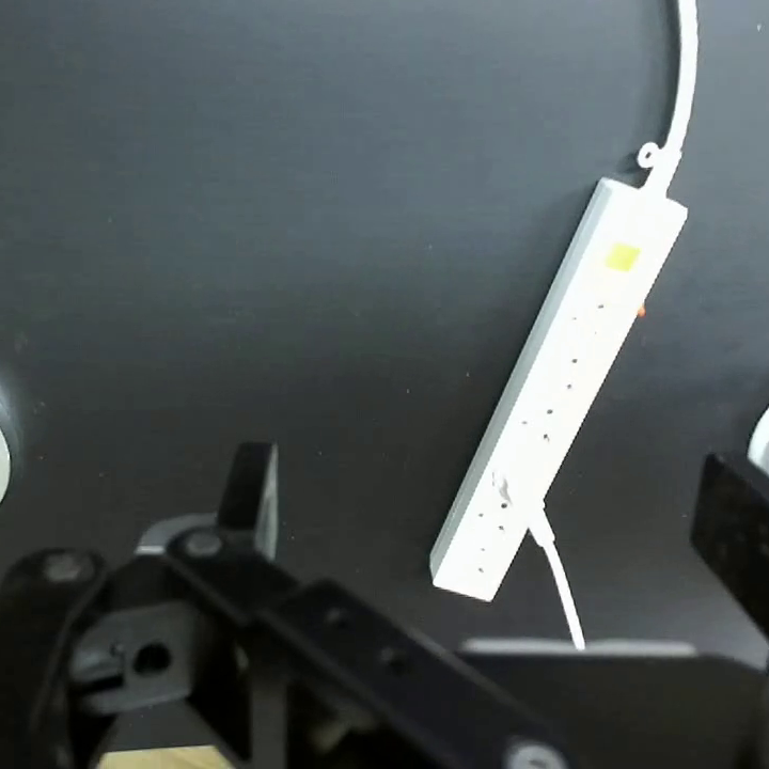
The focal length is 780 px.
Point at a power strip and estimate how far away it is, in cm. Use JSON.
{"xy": [634, 220], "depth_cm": 50.1}
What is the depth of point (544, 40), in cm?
48.6
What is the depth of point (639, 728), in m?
0.08
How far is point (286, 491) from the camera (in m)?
0.63
